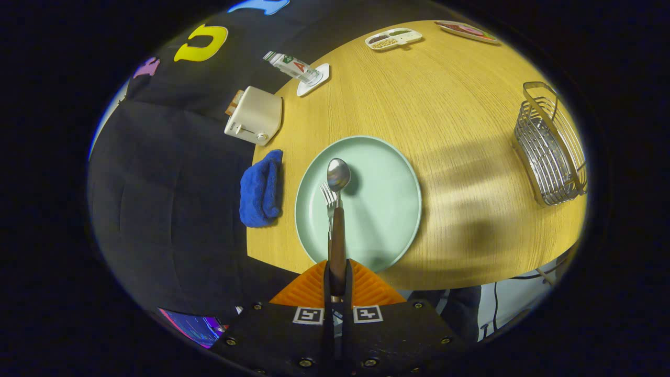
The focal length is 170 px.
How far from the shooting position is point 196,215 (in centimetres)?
51.1

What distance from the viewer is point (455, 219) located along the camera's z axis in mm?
141

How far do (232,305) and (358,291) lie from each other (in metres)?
0.835

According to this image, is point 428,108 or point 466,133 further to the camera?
point 428,108

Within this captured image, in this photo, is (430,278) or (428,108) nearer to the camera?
(430,278)

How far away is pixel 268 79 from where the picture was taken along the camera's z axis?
0.483 metres

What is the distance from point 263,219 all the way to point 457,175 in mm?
364

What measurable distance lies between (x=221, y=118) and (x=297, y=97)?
0.503 m

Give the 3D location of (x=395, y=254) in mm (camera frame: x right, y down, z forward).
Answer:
(62, 73, 166)

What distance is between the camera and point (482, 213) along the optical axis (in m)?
0.122

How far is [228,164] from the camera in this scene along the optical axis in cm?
63.9

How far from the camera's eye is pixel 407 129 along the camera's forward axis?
192 mm

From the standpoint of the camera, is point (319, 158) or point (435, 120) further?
point (319, 158)

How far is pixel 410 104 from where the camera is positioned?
19.1cm

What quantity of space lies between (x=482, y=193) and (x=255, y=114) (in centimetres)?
50.2

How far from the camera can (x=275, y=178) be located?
1.141 feet

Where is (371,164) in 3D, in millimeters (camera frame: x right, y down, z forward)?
(43, -46, 214)

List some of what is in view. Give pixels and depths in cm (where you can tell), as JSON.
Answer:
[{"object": "pale green plate", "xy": [388, 209], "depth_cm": 19.2}, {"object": "blue cloth", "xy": [261, 189], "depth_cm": 34.0}, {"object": "fork", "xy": [328, 198], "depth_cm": 24.4}, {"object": "bottle", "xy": [291, 66]}, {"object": "wire cutlery holder", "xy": [549, 147]}, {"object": "toaster", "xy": [254, 116], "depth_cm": 37.0}]
